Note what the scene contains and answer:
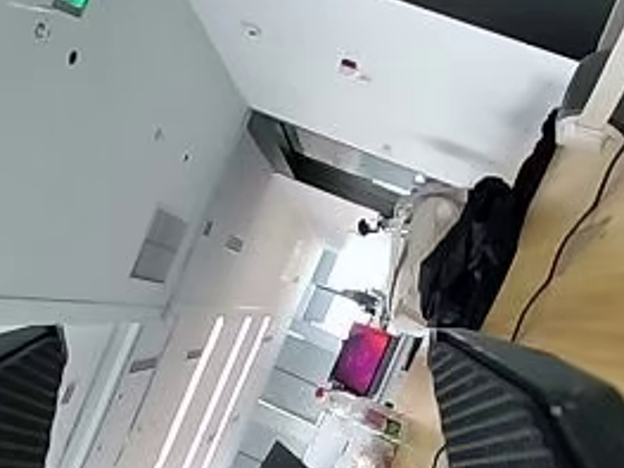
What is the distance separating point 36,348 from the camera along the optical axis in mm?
86

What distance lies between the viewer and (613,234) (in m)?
0.676

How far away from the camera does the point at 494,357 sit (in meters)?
0.084

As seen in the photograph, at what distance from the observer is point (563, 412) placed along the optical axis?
0.070 meters

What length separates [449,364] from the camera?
97 mm

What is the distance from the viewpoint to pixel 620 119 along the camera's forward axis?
2.482 feet

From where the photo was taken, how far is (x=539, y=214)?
3.484 ft

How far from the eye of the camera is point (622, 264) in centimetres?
61.4
